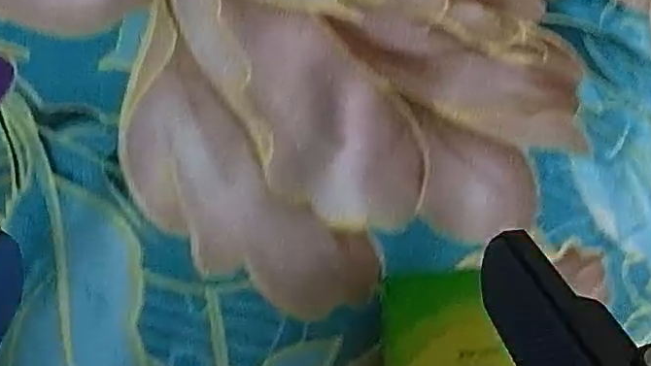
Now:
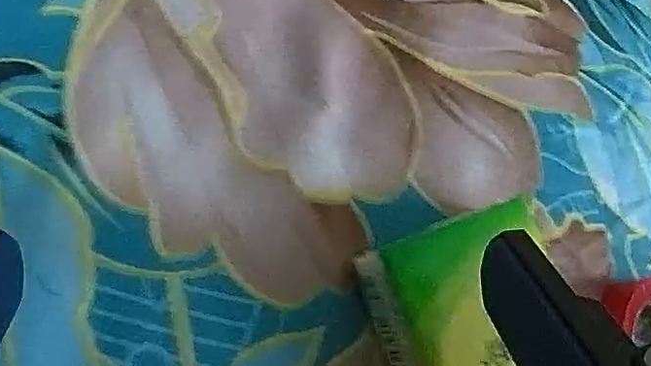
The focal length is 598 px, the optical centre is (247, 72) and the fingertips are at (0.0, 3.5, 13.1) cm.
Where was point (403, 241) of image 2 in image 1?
[411, 266]
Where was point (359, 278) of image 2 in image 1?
[373, 296]
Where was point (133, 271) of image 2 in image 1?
[177, 286]
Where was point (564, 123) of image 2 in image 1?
[561, 159]
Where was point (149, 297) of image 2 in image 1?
[190, 308]
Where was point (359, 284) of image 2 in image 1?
[372, 301]
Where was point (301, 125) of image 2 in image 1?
[322, 163]
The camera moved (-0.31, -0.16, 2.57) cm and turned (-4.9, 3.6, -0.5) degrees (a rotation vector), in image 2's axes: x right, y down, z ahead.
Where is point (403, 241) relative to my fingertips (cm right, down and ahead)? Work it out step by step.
In image 1: (411, 266)
Lens distortion: large, but it has little effect on this depth
With the camera's turn undone = (411, 266) rotated by (4.9, -3.6, 0.5) degrees = (366, 210)
Shift in x = 366 - 403 = -37 px
Pixels from centre = 366 - 247 = 119 px
Depth = (focal length · move right - pixels from centre · move ahead) / shift = (598 · (-0.31) - 119 · 2.57) / (-37) = (-185.38 - 305.83) / (-37) = -491.21 / (-37) = 13.3 cm
Right of the camera ≈ 3.7 cm
Down from the camera ≈ 4.0 cm
Offset = (right, down, depth) - fingertips = (3.7, 4.0, 13.3) - (0.0, 3.5, 13.1) = (3.7, 0.5, 0.2) cm
Would closing now pinch that exact spot? maybe
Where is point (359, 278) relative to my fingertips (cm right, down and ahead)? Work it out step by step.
In image 1: (373, 296)
Lens distortion: too large to triangulate
Depth ≈ 14.2 cm
Right of the camera ≈ 2.8 cm
Down from the camera ≈ 5.2 cm
Offset = (right, down, depth) - fingertips = (2.8, 5.2, 14.2) - (0.0, 3.5, 13.1) = (2.8, 1.7, 1.1) cm
Would closing now pinch that exact spot? no
